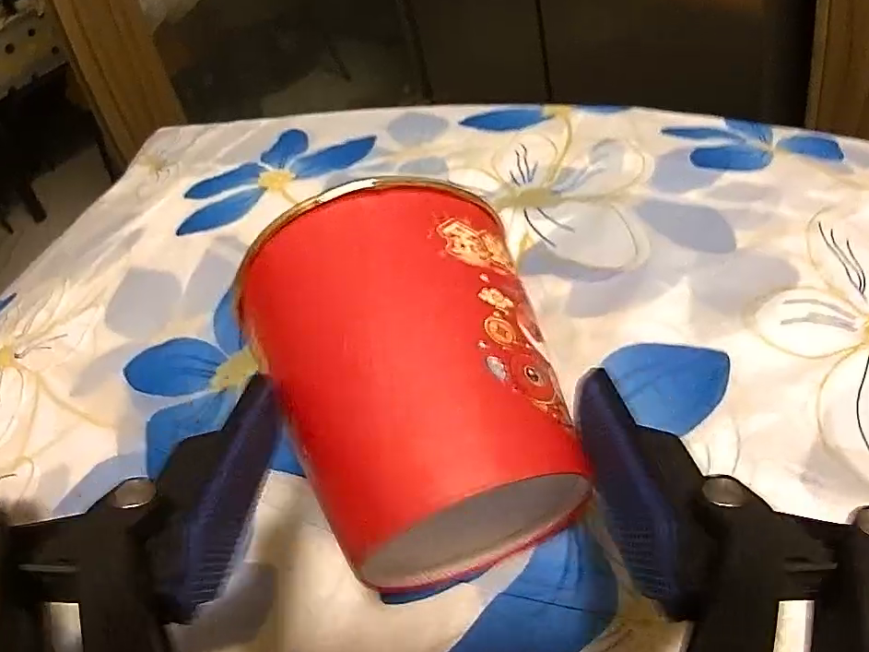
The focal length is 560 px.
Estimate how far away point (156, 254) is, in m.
0.245
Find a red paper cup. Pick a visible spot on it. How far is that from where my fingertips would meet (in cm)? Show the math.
Where the fingertips would meet: pixel (432, 398), depth ≈ 12.9 cm
Red paper cup: pixel (386, 315), depth ≈ 11.3 cm
Forward = object depth - fingertip depth = 11.3 - 12.9 = -1.6 cm
Right of the fingertips ≈ -0.9 cm
Down from the fingertips ≈ -2.2 cm
Straight-line distance = √(forward² + right² + down²) = √((-1.6)² + (-0.9)² + (-2.2)²) = 2.9 cm
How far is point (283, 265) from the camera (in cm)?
12.9
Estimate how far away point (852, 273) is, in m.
0.152
